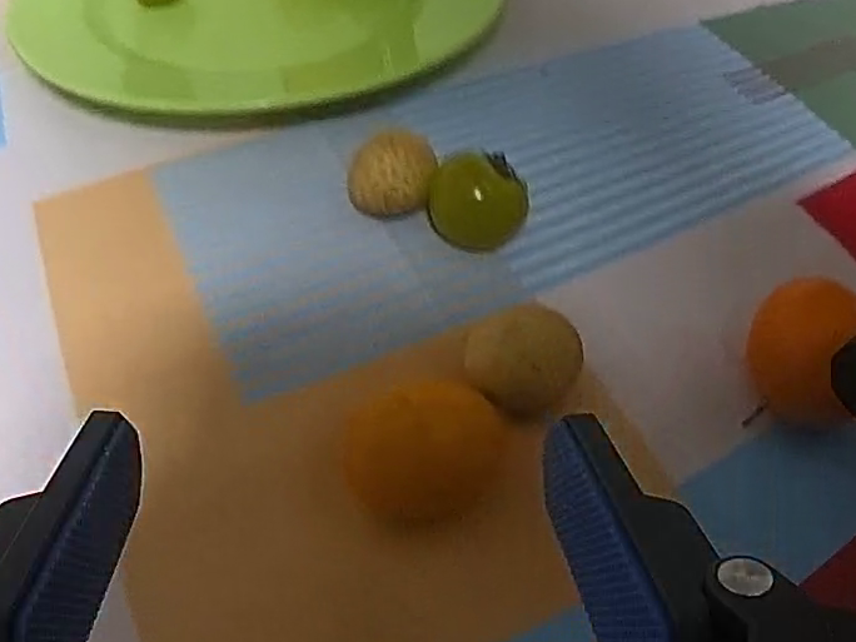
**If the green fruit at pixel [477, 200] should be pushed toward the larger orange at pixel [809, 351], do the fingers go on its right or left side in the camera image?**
Left.

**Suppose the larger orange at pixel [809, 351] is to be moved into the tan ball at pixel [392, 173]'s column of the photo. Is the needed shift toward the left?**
Yes.

